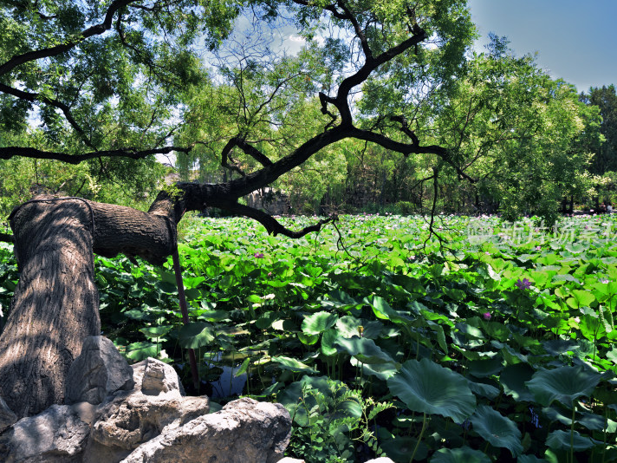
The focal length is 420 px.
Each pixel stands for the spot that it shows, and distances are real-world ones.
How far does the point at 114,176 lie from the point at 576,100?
1885cm

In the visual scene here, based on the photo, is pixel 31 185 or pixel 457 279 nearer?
pixel 457 279

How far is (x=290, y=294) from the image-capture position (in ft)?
13.2

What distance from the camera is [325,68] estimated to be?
5822mm

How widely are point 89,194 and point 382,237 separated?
5.10 m

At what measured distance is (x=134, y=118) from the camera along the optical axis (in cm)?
583

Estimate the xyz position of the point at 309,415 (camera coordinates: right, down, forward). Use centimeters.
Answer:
(1, 86, 197)

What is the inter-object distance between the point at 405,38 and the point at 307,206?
2696 mm

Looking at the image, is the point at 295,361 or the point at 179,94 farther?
the point at 179,94

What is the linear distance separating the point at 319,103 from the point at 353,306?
192 inches

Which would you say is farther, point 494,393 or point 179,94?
point 179,94

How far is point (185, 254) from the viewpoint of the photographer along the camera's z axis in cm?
574

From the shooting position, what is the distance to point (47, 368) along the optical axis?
77.9 inches

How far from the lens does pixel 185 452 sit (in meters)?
1.54

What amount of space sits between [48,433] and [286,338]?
85.1 inches

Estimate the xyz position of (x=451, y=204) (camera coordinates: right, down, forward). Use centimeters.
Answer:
(172, -33, 506)

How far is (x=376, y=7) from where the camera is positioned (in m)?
4.40

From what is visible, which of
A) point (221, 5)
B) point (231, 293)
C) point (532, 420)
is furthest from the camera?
point (221, 5)

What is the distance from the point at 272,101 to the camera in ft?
19.8

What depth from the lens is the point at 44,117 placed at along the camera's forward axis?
5348 millimetres

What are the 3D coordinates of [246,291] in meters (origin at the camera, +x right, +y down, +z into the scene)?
(-0.62, 0.60, 4.20)

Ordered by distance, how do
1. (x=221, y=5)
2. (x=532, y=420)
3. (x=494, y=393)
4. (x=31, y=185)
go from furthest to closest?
(x=31, y=185) → (x=221, y=5) → (x=532, y=420) → (x=494, y=393)

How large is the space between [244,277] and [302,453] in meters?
2.52
